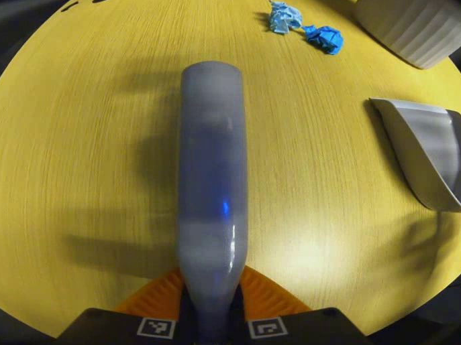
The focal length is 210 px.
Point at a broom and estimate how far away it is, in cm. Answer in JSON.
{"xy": [213, 173], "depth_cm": 10.8}
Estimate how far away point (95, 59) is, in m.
0.20
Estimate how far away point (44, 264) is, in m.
0.14
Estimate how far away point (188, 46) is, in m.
0.19
